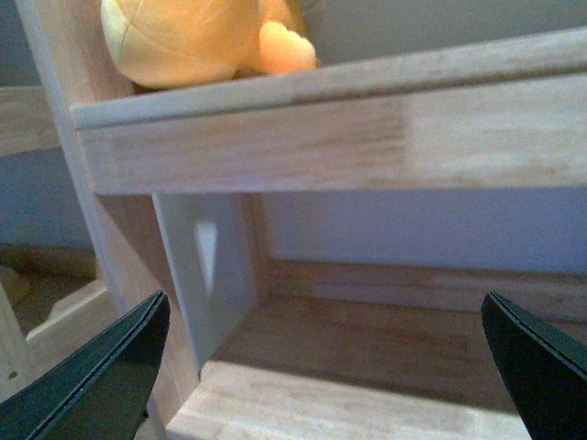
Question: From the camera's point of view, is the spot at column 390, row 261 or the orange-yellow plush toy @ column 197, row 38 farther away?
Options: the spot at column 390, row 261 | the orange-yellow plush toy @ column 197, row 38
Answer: the spot at column 390, row 261

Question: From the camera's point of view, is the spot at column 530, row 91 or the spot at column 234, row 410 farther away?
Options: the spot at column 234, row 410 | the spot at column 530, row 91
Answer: the spot at column 234, row 410

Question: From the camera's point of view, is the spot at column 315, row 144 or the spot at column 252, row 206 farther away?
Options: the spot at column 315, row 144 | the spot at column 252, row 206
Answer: the spot at column 252, row 206

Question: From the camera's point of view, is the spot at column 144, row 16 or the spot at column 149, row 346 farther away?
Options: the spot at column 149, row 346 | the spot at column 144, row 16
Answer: the spot at column 144, row 16

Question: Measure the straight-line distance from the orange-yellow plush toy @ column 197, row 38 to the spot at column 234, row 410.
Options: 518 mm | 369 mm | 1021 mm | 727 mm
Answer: 369 mm

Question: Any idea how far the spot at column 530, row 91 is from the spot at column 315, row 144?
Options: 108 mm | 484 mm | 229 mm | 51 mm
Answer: 108 mm

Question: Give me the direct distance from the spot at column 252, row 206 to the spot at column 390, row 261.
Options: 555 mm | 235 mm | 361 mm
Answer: 235 mm

